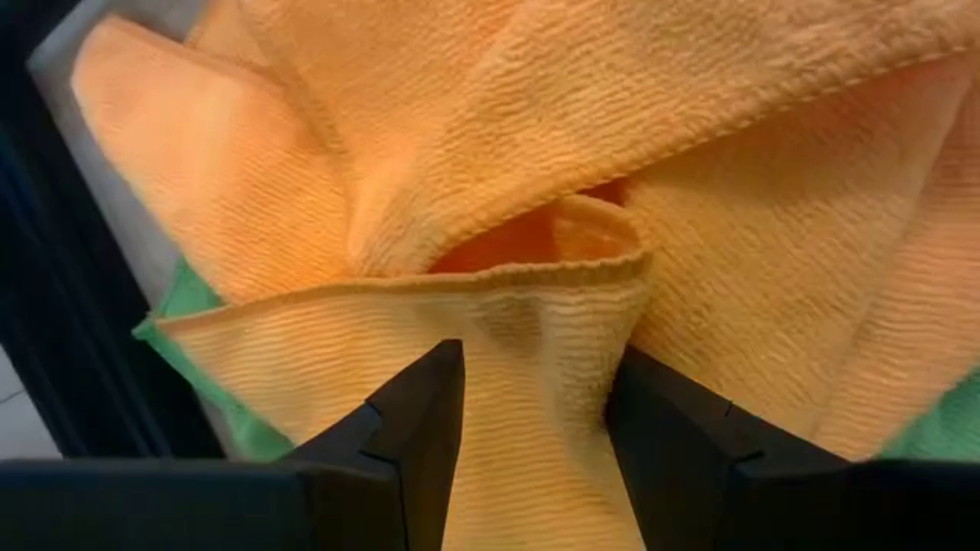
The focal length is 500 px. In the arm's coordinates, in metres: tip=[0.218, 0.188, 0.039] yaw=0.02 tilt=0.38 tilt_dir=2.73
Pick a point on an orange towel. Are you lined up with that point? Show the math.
Orange towel: pixel (359, 146)
Where the gripper would land: (539, 366)
Gap right in the image ≈ -0.060 m
Gap up in the image ≈ 0.050 m
Image right, in the arm's axes = (cos(yaw), sin(yaw)) = (cos(0.02), sin(0.02)) = (1.000, 0.020)
Image up, in the arm's axes = (-sin(yaw), cos(yaw)) = (-0.020, 1.000)
Move = gap right × image right + gap up × image up = -0.060 × (1.000, 0.020) + 0.050 × (-0.020, 1.000) = (-0.061, 0.049) m
Goal = tip + move = (0.218, 0.188) + (-0.061, 0.049) = (0.157, 0.237) m
Length of the move = √((-0.061)² + 0.049²) = 0.078 m
Lined up (within 0.02 m)? 0.078 ≥ 0.02, so no
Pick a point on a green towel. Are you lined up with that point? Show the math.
Green towel: pixel (264, 444)
Where the gripper would land: (539, 366)
Gap right in the image ≈ -0.120 m
Gap up in the image ≈ -0.061 m
Image right, in the arm's axes = (cos(yaw), sin(yaw)) = (cos(0.02), sin(0.02)) = (1.000, 0.020)
Image up, in the arm's axes = (-sin(yaw), cos(yaw)) = (-0.020, 1.000)
Move = gap right × image right + gap up × image up = -0.120 × (1.000, 0.020) + (-0.061) × (-0.020, 1.000) = (-0.119, -0.063) m
Goal = tip + move = (0.218, 0.188) + (-0.119, -0.063) = (0.099, 0.125) m
Length of the move = √((-0.119)² + (-0.063)²) = 0.135 m
Lined up (within 0.02 m)? 0.135 ≥ 0.02, so no
